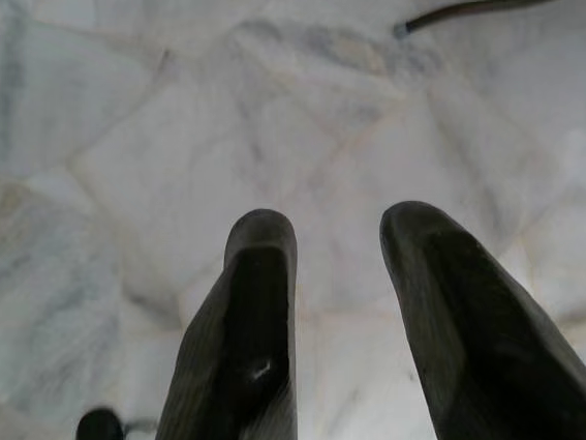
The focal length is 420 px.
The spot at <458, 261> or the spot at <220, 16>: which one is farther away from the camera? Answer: the spot at <220, 16>
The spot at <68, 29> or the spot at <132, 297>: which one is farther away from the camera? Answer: the spot at <68, 29>
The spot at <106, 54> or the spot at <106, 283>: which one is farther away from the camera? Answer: the spot at <106, 54>
